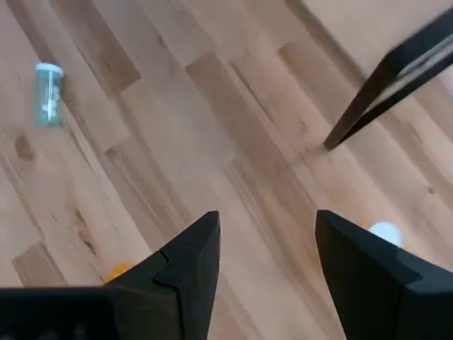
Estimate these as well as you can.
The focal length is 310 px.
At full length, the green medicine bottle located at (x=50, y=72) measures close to 6.6 cm.
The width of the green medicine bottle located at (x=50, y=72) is 2.6 cm.
